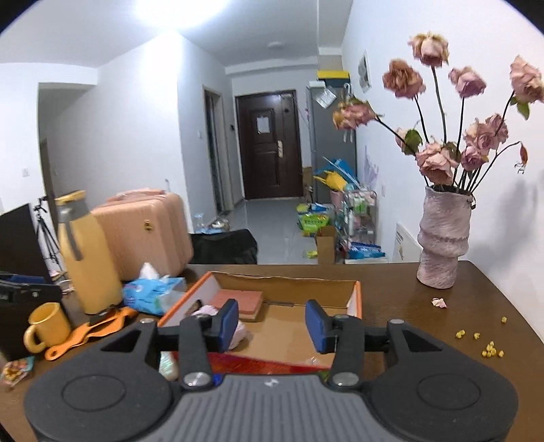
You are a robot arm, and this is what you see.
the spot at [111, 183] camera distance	2891 mm
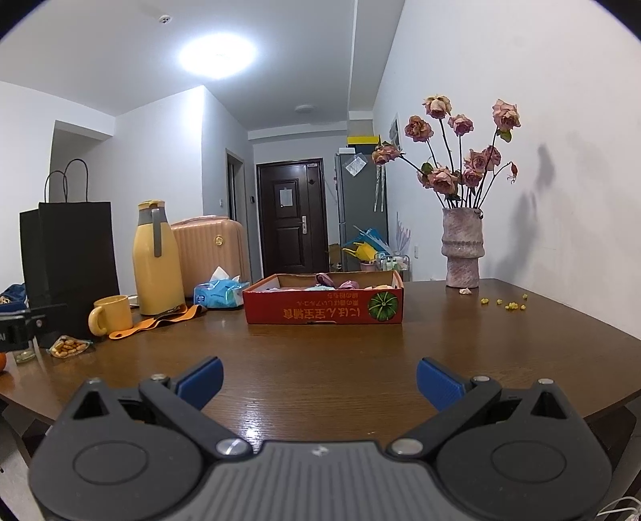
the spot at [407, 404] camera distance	304 mm
